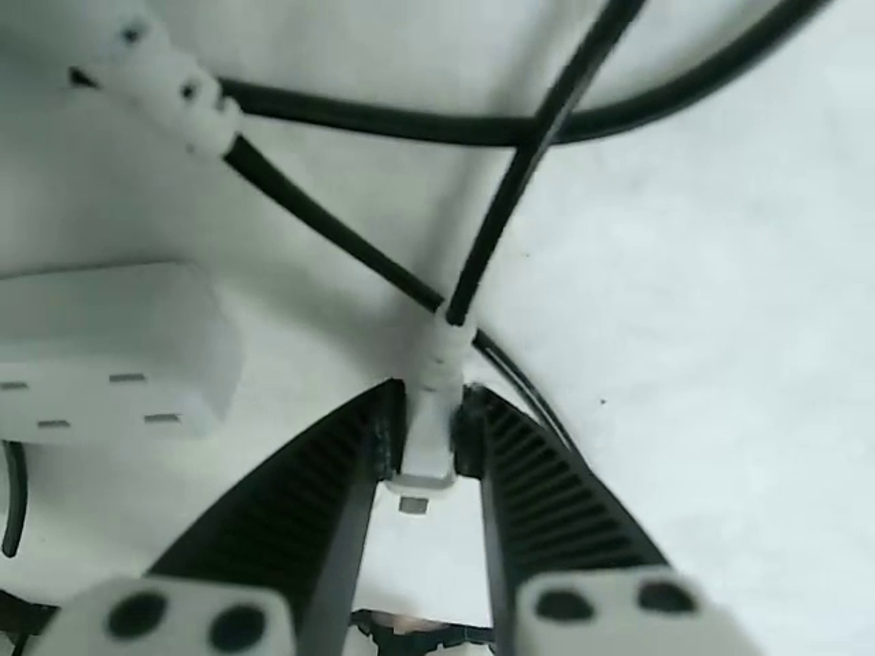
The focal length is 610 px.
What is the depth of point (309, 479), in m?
0.10
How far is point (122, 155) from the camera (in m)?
0.10
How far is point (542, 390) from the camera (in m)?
0.13
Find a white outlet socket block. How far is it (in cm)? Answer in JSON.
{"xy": [119, 351], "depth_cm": 9.9}
